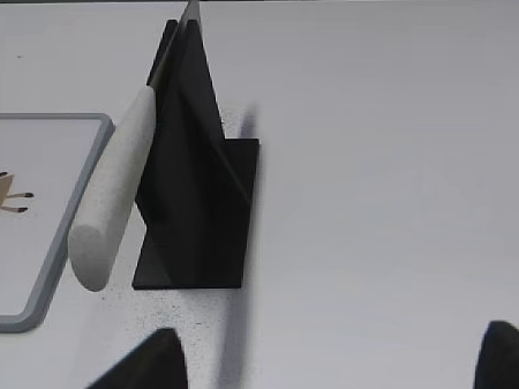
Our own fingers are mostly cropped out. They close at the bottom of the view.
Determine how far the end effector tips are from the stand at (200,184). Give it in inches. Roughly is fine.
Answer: 12
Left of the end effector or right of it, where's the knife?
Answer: left
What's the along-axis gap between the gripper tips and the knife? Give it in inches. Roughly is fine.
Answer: 6
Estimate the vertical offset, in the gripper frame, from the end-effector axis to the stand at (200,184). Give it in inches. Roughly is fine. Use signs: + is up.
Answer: -2
